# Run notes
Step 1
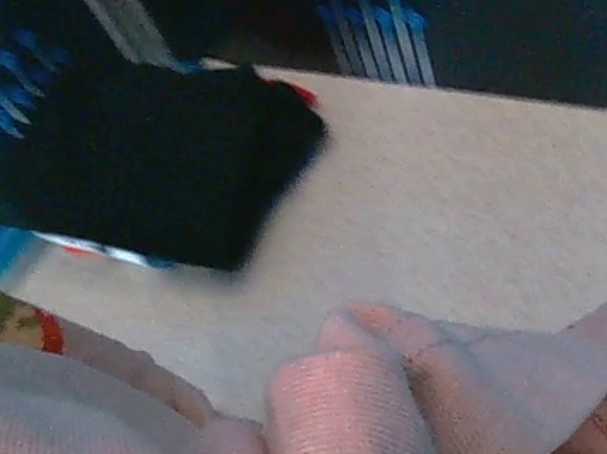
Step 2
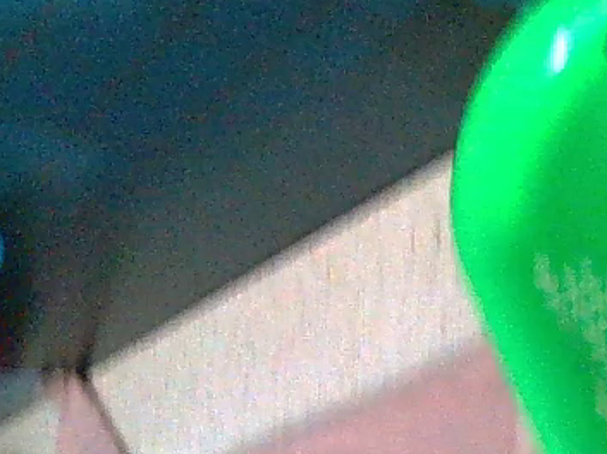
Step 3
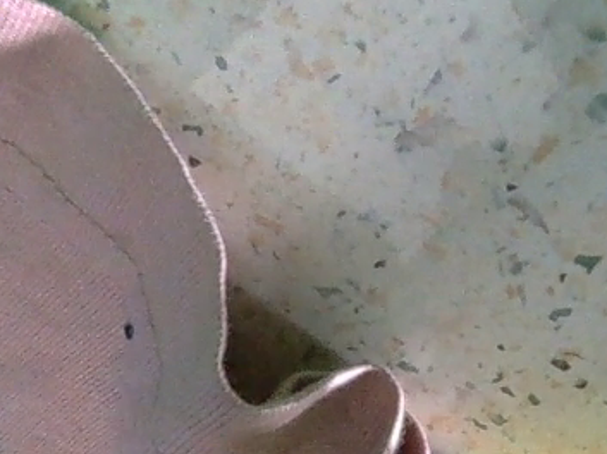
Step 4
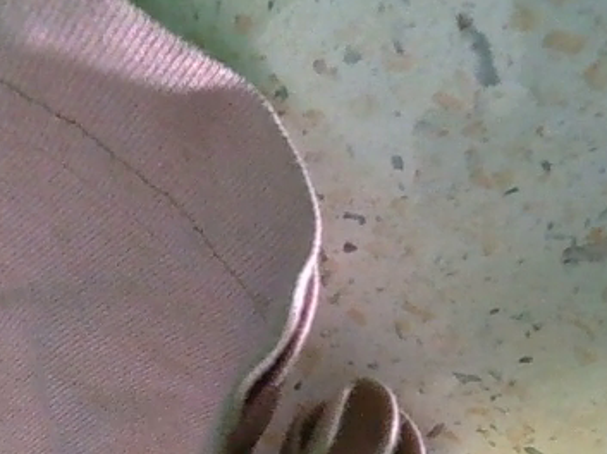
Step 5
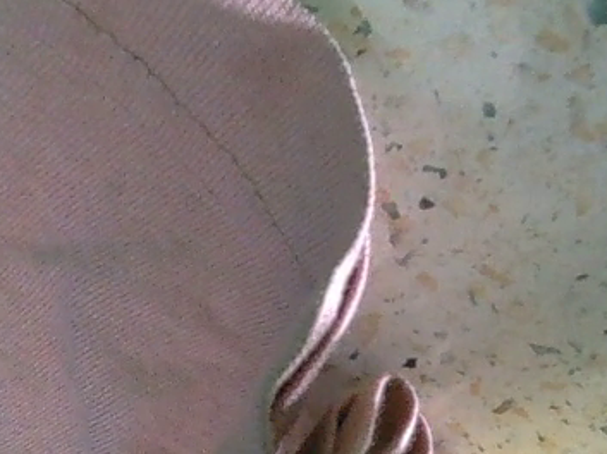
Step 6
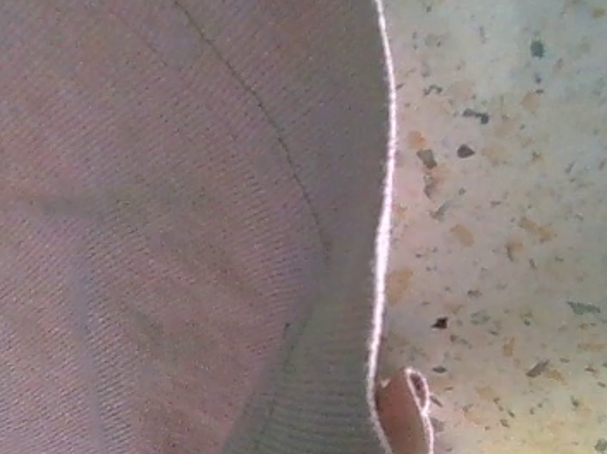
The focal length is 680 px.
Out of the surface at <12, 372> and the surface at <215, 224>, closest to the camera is the surface at <215, 224>.
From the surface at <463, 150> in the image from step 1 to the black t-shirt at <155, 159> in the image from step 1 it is 30 cm.
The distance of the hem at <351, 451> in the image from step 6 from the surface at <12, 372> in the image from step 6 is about 6 cm.
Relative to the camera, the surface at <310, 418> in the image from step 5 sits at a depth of 10 cm.
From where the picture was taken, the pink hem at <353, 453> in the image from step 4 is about 9 cm away.
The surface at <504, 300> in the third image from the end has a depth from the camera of 8 cm.
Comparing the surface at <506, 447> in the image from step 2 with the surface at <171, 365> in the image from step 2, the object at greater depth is the surface at <171, 365> in the image from step 2.
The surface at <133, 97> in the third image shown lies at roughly 8 cm from the camera.
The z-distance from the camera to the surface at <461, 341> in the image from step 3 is 8 cm.
